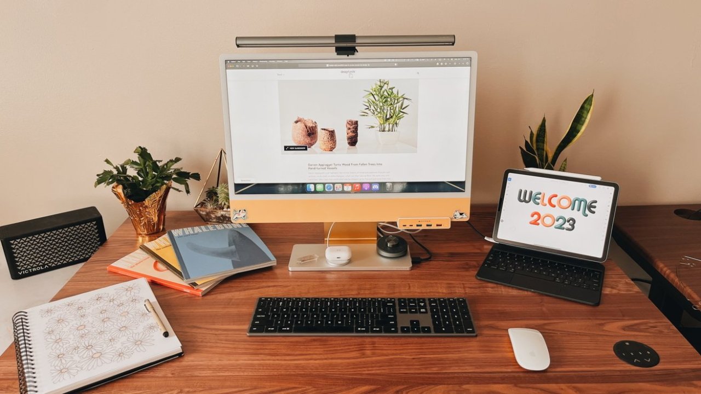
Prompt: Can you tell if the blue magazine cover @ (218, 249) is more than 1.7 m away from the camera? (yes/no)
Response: No

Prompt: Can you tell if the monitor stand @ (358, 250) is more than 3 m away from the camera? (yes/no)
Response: No

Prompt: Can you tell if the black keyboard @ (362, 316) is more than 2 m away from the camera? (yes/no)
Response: No

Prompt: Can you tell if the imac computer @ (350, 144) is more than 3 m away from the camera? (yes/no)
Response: No

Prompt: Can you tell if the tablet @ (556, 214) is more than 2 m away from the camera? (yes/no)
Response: No

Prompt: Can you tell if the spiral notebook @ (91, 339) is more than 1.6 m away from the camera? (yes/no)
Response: No

